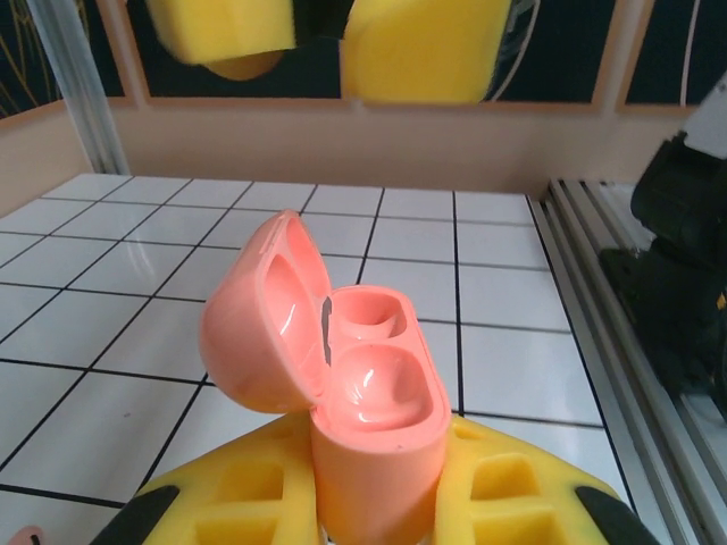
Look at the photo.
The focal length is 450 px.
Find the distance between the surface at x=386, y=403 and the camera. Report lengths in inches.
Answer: 2.9 inches
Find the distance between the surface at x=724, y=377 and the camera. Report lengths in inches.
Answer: 13.0 inches
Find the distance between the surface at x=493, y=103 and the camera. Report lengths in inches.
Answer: 24.9 inches
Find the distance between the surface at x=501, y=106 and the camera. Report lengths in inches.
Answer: 24.9 inches
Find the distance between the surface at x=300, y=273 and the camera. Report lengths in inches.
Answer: 3.6 inches
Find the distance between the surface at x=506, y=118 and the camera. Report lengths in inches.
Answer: 25.2 inches
